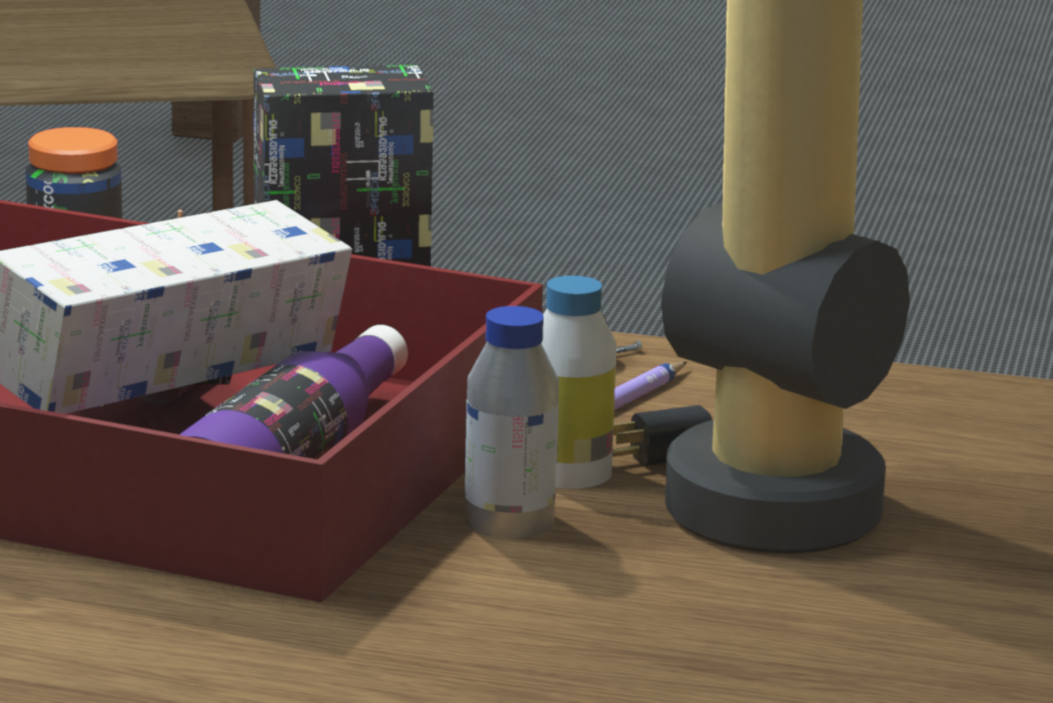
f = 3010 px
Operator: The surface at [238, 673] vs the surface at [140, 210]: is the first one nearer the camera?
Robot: yes
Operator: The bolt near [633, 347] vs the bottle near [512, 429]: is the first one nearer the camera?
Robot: no
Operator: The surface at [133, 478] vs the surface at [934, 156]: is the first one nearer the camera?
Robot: yes
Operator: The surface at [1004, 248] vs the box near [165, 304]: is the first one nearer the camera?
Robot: no
